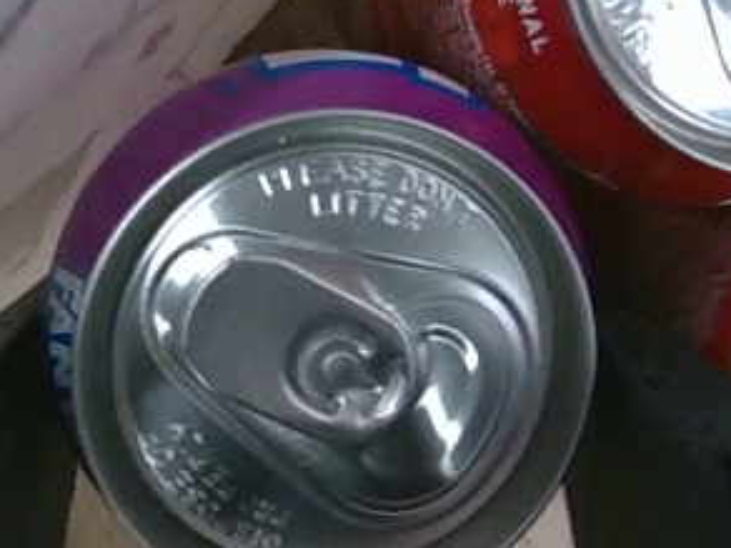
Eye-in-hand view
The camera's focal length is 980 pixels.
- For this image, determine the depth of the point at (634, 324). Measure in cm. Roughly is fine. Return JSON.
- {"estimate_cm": 12}
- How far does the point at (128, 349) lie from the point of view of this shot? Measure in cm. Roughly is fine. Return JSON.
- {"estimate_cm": 10}
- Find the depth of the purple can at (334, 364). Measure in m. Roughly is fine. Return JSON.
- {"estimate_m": 0.10}
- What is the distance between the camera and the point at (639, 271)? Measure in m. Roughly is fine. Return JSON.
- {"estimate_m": 0.13}
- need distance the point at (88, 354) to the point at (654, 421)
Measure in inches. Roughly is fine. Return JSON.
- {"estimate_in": 2}
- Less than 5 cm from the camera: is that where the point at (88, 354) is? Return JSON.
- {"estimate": false}
